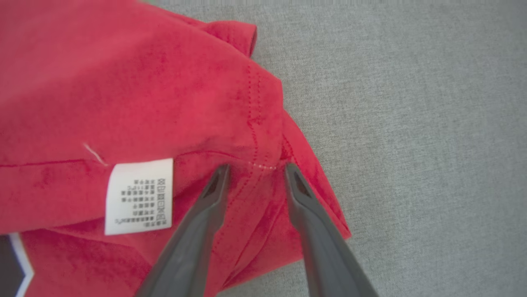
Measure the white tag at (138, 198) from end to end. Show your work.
Real size ≈ 3.3 cm
Endpoints: (138, 232), (139, 163)
Size in the image = √((139 − 138)² + (232 − 163)²) = 69 px
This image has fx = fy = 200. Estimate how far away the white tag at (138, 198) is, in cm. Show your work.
Distance from the camera = focal length × real size ÷ size in the image = 200 × 3.3 ÷ 69 = 9.6 cm
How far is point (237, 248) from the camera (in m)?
0.114
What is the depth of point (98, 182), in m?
0.095
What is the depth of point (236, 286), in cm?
12.2
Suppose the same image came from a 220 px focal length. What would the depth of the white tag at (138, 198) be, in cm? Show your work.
Distance from the camera = focal length × real size ÷ size in the image = 220 × 3.3 ÷ 69 = 10.5 cm
